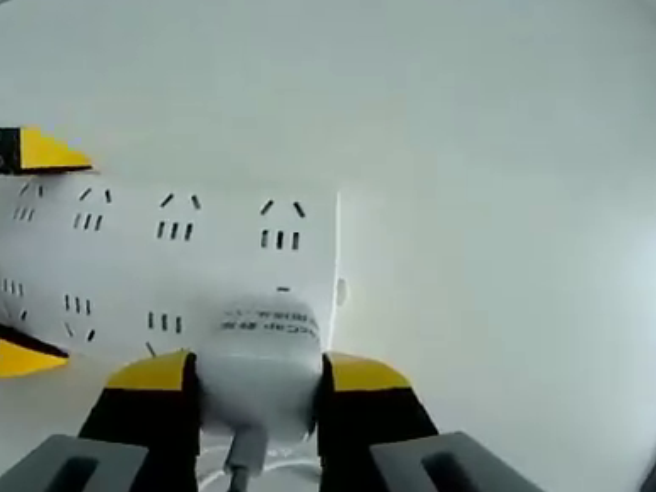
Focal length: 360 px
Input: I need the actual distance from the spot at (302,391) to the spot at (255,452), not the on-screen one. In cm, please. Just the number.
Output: 2.4
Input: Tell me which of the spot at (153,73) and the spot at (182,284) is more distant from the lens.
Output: spot at (153,73)
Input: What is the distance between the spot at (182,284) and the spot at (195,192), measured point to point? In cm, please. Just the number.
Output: 4.1
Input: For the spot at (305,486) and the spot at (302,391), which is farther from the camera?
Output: spot at (305,486)
